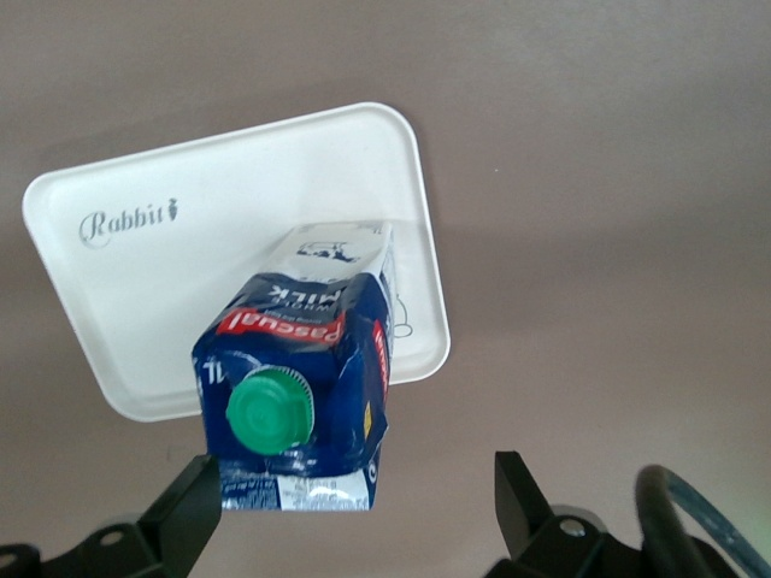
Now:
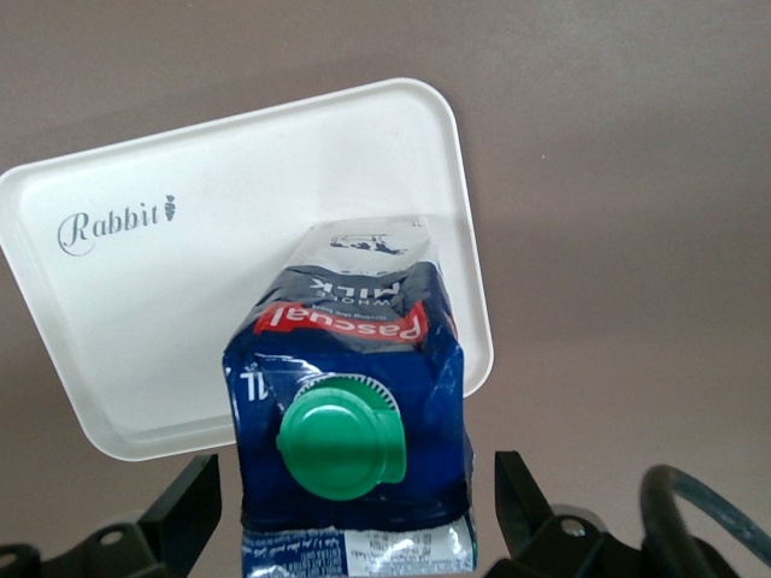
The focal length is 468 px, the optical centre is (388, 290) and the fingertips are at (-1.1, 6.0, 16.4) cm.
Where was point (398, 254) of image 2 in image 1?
[351, 262]
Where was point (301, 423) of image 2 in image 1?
[241, 401]
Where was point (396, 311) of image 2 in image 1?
[331, 315]
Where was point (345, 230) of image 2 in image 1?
[314, 236]
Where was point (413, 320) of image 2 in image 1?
[337, 326]
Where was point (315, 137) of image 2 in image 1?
[294, 152]
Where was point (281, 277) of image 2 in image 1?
[248, 284]
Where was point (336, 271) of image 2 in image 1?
[296, 278]
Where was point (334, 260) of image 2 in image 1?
[296, 267]
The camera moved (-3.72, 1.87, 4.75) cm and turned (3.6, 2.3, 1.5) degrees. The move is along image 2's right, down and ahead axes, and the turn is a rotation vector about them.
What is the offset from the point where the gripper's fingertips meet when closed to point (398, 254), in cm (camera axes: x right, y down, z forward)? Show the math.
In image 1: (351, 262)
Lens distortion: small
Corrected for the turn = (351, 262) rotated by (-3.6, -2.3, -1.5) degrees = (332, 293)
Disparity in x = 332 - 398 = -66 px
Pixels from centre = 332 - 388 = -56 px
Depth = (focal length · move right - pixels from centre · move ahead) / disparity = (468 · (-3.72) - (-56) · 4.75) / (-66) = (-1740.96 - (-266)) / (-66) = -1474.96 / (-66) = 22.3 cm
Right of the camera = (x - centre x) · depth / focal length = (398 - 388) · 22.3 / 468 = 0.5 cm
Down from the camera = (y - centre y) · depth / focal length = (254 - 290) · 22.3 / 468 = -1.7 cm
From the fingertips = (right, down, depth) - fingertips = (0.5, -1.7, 22.3) - (-1.1, 6.0, 16.4) = (1.6, -7.7, 5.9) cm
If I closed now, would that point be between the fingertips? no
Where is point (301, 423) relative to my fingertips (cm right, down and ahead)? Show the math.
In image 1: (241, 401)
Lens distortion: small
Corrected for the turn = (241, 401) rotated by (-3.6, -2.3, -1.5) degrees = (221, 439)
Disparity in x = 221 - 301 = -80 px
Pixels from centre = 221 - 388 = -167 px
Depth = (focal length · move right - pixels from centre · move ahead) / disparity = (468 · (-3.72) - (-167) · 4.75) / (-80) = (-1740.96 - (-793.25)) / (-80) = -947.71 / (-80) = 11.8 cm
Right of the camera = (x - centre x) · depth / focal length = (301 - 388) · 11.8 / 468 = -2.2 cm
Down from the camera = (y - centre y) · depth / focal length = (423 - 290) · 11.8 / 468 = 3.4 cm
From the fingertips = (right, down, depth) - fingertips = (-2.2, 3.4, 11.8) - (-1.1, 6.0, 16.4) = (-1.1, -2.6, -4.6) cm
If I closed now, would that point be between the fingertips? no
